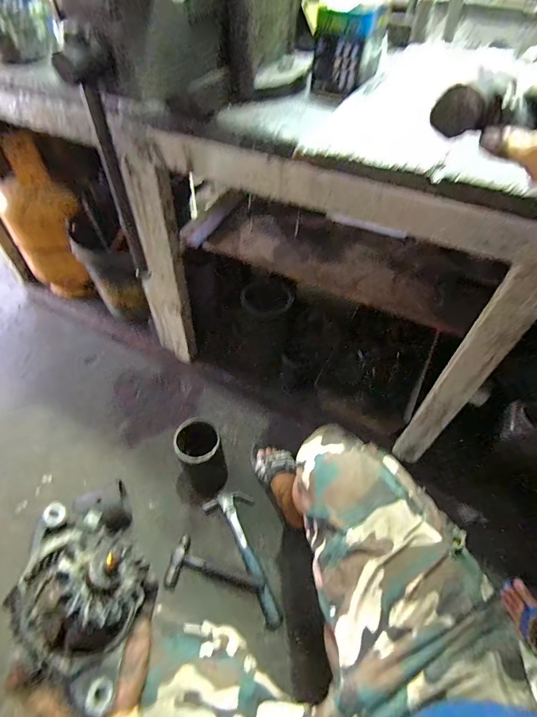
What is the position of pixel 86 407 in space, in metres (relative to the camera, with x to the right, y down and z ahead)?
(-0.599, 0.162, 1.174)

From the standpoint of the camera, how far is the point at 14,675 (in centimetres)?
29.6

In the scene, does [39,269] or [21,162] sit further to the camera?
[39,269]

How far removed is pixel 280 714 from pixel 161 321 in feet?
3.142

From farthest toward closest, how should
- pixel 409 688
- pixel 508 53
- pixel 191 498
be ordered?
pixel 191 498 > pixel 508 53 > pixel 409 688

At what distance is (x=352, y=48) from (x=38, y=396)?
1.270m

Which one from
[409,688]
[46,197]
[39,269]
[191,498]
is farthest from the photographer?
[39,269]

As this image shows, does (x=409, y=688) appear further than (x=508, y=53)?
No

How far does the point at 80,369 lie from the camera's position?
4.136 feet

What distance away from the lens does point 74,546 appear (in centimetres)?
35.0

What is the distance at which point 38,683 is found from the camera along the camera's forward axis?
311 millimetres

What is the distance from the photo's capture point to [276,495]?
0.965 m

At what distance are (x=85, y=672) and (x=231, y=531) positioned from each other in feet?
2.153

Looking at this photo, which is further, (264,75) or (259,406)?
(259,406)

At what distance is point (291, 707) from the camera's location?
0.393 meters

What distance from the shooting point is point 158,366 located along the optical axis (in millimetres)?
1265

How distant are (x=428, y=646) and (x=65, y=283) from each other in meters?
1.447

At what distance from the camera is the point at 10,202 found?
112.7cm

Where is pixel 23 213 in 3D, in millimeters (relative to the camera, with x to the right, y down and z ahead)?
(-792, -466, 1150)

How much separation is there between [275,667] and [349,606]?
1.642 ft

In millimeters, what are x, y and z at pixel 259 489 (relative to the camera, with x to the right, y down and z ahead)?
(-26, 373, 1015)

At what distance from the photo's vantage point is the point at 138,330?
4.234ft

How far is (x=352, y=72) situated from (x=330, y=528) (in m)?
0.740
